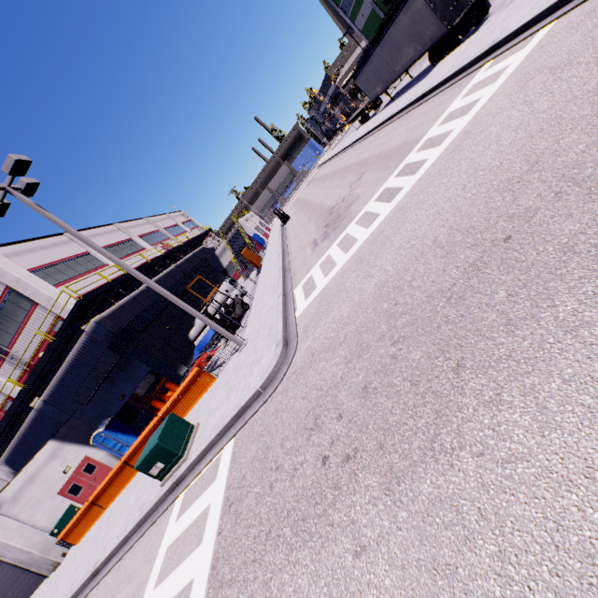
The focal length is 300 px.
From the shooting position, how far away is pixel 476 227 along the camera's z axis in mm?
5000

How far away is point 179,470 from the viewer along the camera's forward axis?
912 centimetres

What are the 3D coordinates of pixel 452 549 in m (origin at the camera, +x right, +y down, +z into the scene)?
(1.29, 2.11, 2.52)

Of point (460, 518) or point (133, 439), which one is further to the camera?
point (133, 439)

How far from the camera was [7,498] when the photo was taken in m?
16.9

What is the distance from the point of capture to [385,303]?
5.91m

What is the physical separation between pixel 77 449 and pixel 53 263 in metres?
13.5

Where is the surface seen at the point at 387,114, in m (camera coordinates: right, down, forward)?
(6.28, -13.13, 21.28)

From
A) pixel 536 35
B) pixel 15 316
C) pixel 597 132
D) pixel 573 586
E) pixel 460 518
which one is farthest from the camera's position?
pixel 15 316

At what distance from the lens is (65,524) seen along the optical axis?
55.2ft

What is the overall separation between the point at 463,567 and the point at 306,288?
9.30 m

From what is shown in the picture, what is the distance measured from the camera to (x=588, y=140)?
4.16 meters

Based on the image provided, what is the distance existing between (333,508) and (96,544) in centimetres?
1417

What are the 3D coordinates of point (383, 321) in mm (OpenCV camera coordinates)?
(1569, 425, 5547)

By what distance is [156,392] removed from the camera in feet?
74.4

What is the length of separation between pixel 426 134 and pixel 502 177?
275 inches

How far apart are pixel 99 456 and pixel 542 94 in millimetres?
29465

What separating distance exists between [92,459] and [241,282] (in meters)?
21.7

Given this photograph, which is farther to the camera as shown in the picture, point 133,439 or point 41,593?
point 133,439

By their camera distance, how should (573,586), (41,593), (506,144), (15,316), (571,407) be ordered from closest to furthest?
(573,586), (571,407), (506,144), (41,593), (15,316)

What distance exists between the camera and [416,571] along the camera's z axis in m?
2.64

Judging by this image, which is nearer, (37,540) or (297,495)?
(297,495)

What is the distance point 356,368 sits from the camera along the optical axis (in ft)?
17.5
